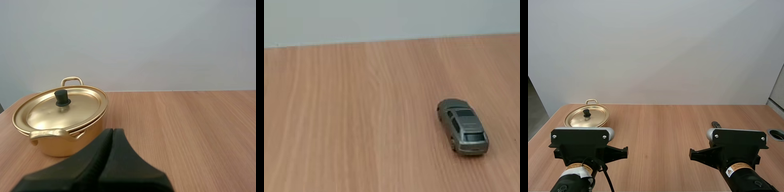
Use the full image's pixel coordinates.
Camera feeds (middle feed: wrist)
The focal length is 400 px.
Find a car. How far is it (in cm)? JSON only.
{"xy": [465, 126], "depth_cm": 31.3}
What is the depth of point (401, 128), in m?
0.348
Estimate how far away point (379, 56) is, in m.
0.457
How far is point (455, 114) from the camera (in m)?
0.326
